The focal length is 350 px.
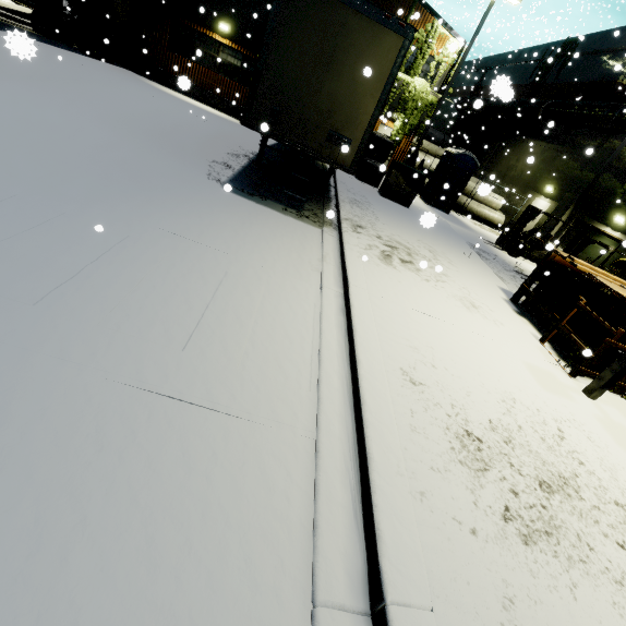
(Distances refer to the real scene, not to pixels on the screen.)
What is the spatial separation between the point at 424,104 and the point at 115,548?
23460 mm

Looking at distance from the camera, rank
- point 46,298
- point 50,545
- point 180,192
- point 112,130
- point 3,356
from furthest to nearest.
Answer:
point 112,130 > point 180,192 > point 46,298 > point 3,356 > point 50,545

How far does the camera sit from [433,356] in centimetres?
500

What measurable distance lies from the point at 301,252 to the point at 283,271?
1.10m

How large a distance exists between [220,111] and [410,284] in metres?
19.8

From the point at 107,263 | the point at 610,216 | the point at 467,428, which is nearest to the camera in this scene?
the point at 467,428

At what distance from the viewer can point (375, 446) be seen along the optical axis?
3.17 meters

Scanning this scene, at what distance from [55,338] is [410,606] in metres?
3.46

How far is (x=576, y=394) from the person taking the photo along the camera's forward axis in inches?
231

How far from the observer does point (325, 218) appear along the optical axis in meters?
9.00

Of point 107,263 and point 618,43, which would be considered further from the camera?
point 618,43

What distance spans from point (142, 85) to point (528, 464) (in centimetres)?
1888

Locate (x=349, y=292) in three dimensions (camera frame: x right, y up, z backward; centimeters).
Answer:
(60, 33, -557)

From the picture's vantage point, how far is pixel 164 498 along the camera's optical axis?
2468mm

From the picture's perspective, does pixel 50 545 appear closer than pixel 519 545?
Yes

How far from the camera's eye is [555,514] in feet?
11.1

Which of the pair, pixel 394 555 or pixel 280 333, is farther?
pixel 280 333

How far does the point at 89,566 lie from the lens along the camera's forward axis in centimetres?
205

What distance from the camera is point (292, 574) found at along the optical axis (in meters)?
2.40

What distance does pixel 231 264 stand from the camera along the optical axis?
5.40 metres

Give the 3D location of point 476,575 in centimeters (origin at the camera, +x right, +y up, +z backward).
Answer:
(122, -195, -258)

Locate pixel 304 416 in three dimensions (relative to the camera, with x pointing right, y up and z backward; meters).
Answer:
(-0.08, -1.04, -3.55)

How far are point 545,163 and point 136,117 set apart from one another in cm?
2100
